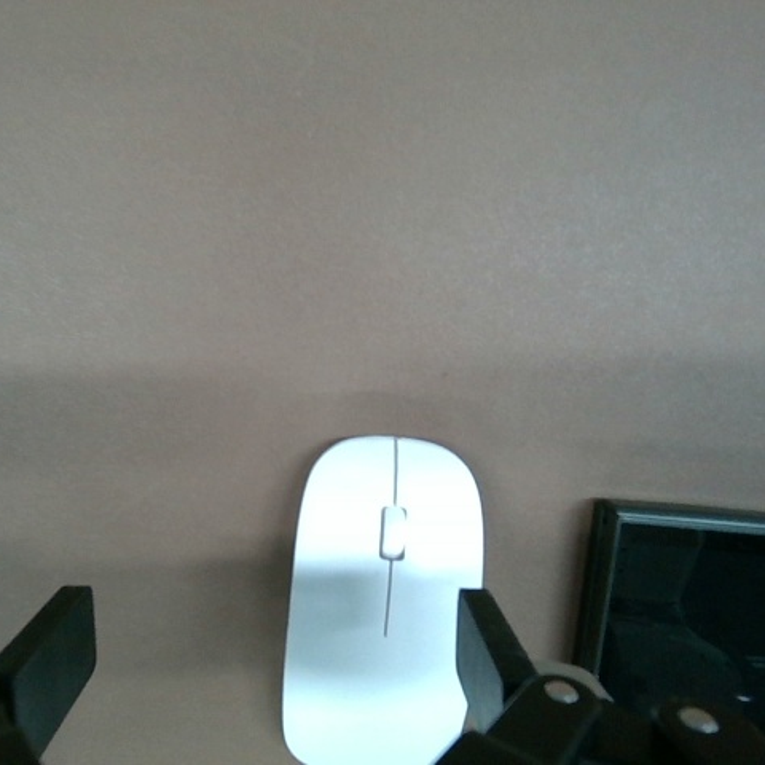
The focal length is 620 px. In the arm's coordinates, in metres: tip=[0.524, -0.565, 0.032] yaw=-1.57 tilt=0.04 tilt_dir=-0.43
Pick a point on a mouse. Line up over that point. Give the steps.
Mouse: at (389, 534)
Spot straight below the gripper: (281, 571)
Gap right in the picture ≈ 0.033 m
Gap up in the picture ≈ 0.018 m
Picture right, in the arm's axes = (cos(yaw), sin(yaw)) = (cos(-1.57), sin(-1.57)) = (0.001, -1.000)
Picture up, in the arm's axes = (-sin(yaw), cos(yaw)) = (1.000, 0.001)
Move = gap right × picture right + gap up × picture up = 0.033 × (0.001, -1.000) + 0.018 × (1.000, 0.001) = (0.018, -0.033) m
Target = tip + move = (0.524, -0.565) + (0.018, -0.033) = (0.542, -0.598) m
Length of the move = √(0.018² + (-0.033)²) = 0.038 m
Lined up before moving (within 0.02 m)? 0.038 ≥ 0.02, so no
